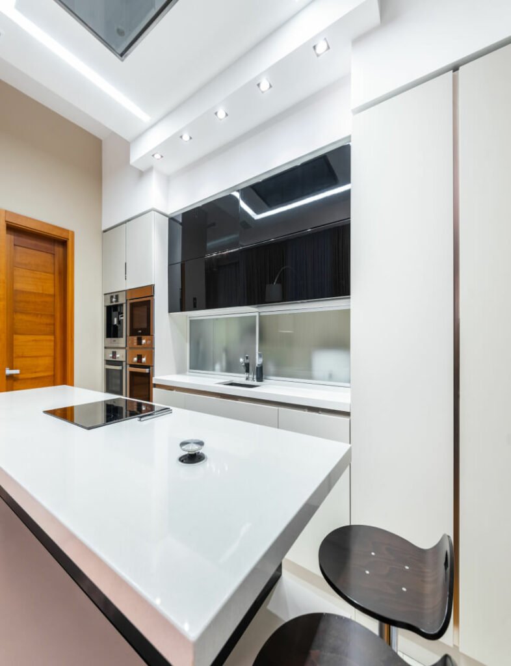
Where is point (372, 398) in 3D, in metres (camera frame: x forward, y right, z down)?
(1.54, 0.61, 0.34)

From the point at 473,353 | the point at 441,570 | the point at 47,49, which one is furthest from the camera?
the point at 47,49

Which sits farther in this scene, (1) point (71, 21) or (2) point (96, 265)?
(2) point (96, 265)

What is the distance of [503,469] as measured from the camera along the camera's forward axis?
1.22m

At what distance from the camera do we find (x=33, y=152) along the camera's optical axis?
288 centimetres

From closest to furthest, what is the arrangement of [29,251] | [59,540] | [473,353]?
[59,540], [473,353], [29,251]

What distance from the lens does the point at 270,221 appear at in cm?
231

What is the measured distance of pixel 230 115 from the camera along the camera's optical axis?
2.26 metres

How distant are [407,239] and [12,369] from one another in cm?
335

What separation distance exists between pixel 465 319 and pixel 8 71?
408cm

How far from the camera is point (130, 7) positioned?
1570 mm

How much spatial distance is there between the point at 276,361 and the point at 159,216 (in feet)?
6.18

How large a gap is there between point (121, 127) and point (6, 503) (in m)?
2.89

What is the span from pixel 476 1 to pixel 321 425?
213 centimetres

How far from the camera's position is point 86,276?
3320mm

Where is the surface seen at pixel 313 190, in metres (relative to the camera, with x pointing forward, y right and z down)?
(2.06, 0.40, -0.99)

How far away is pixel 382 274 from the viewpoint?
1528mm

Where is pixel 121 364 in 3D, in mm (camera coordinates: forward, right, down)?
(3229, -1452, 343)

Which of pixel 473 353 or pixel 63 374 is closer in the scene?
pixel 473 353

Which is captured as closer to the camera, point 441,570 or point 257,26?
point 441,570

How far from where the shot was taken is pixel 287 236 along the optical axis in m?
2.19

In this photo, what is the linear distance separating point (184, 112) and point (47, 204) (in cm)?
171

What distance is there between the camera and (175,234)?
3.01 m
